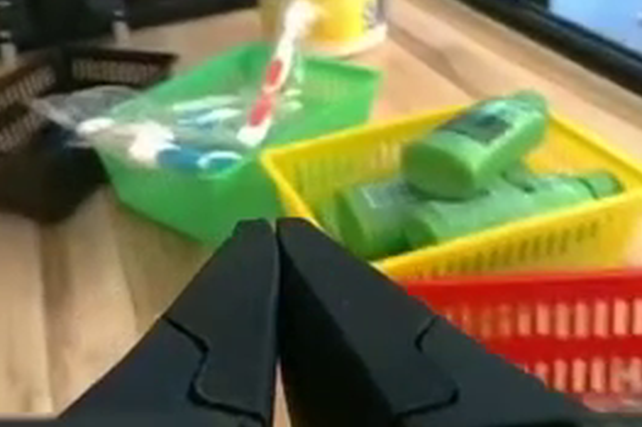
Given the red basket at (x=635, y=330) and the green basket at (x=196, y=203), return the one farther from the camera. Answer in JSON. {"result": "green basket"}
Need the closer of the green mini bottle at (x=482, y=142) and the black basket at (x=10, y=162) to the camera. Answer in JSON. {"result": "green mini bottle"}
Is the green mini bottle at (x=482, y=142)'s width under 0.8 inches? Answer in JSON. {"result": false}
